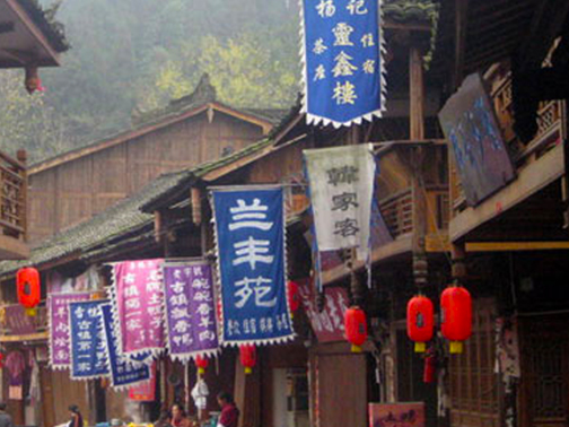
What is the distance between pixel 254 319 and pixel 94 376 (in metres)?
11.3

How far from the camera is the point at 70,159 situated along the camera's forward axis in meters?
47.7

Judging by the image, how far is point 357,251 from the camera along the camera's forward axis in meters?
20.7

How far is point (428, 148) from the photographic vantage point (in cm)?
2014

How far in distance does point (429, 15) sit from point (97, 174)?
104 feet

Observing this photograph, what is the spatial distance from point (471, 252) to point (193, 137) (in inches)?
1180

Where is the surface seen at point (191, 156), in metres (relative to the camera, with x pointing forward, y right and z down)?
(47.29, -3.41, -2.09)

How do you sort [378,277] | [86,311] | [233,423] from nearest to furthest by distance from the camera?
[378,277] → [233,423] → [86,311]

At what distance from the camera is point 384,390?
23.4 meters

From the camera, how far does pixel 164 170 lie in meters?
47.8

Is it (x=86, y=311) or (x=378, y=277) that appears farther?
(x=86, y=311)

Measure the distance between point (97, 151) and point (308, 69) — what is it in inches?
1226

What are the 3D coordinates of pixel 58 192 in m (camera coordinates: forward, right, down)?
(48.31, -8.46, -0.78)

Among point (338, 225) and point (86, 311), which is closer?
point (338, 225)

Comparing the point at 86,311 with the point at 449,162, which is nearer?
the point at 449,162

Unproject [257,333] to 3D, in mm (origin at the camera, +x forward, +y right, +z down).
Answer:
(23437, -482, 2184)

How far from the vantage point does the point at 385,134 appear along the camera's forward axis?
22019mm

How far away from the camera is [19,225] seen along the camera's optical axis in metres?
18.7

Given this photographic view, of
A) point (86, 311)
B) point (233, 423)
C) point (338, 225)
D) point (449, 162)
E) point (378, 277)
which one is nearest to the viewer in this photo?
point (449, 162)

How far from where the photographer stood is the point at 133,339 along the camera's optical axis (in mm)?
28730

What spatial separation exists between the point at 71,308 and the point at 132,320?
5.04m

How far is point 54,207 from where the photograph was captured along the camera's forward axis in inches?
1908

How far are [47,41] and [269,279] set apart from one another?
6.76 meters
